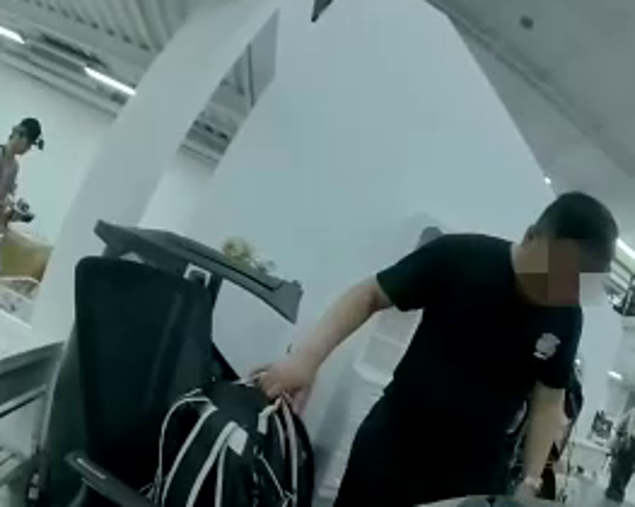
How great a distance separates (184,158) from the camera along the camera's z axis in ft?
15.37

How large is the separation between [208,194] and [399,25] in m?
1.92

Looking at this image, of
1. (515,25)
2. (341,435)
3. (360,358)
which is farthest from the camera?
(515,25)

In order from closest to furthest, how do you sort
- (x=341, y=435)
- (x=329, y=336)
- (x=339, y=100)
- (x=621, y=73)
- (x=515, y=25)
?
(x=329, y=336)
(x=341, y=435)
(x=339, y=100)
(x=621, y=73)
(x=515, y=25)

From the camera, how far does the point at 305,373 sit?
0.79 meters

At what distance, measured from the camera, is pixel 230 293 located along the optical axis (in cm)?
116.1

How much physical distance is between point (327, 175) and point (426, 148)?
76.0 cm

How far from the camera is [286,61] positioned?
2.63m

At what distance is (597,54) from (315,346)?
5.87m

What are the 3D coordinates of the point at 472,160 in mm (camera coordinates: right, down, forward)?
(1144, -769, 2682)

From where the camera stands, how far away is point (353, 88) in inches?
105.31

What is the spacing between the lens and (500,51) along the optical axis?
17.141 feet

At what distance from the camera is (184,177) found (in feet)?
15.19

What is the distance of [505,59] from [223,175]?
521.0 centimetres

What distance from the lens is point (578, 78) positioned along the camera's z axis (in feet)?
14.83

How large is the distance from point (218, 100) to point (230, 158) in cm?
174.0

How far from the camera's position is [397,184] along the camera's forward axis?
102.73 inches

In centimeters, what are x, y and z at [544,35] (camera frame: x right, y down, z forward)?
(296.2, -345.7, 440.9)

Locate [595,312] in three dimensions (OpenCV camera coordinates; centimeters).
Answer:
(270.1, 53.0, 284.9)

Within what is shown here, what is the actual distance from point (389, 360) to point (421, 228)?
0.93 metres

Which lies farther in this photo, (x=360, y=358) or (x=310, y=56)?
(x=310, y=56)

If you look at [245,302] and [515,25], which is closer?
[245,302]

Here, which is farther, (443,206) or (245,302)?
(443,206)
